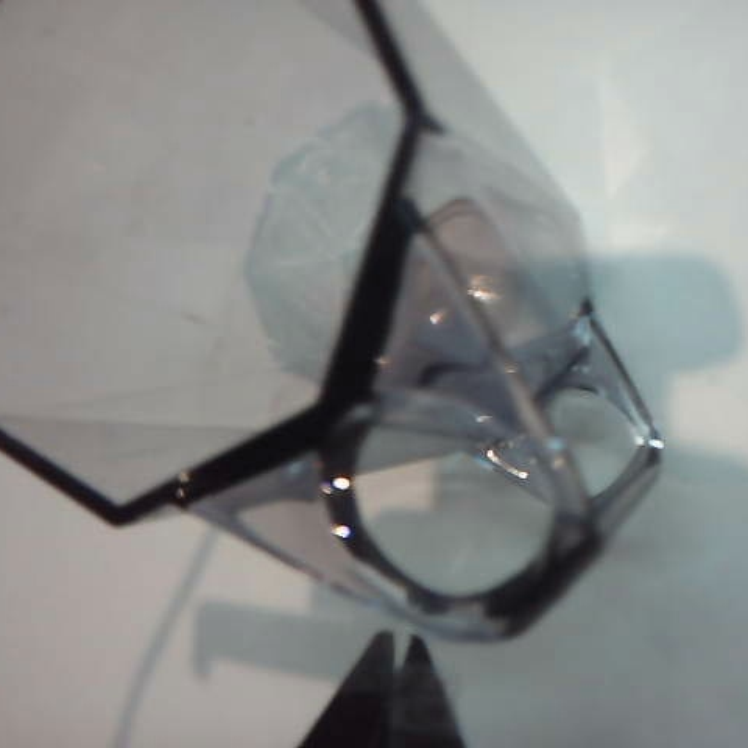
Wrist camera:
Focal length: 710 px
Query: To center the gripper on the cup located at (270, 234), go left or right? Reply in plain English.
Result: For the cup located at (270, 234), it's left.
Query: Give the along-axis distance from the fingertip plane to the cup located at (270, 234). In centimetres, please. Roughly is fine. Reply in plain English.
Result: 14cm along the approach axis.
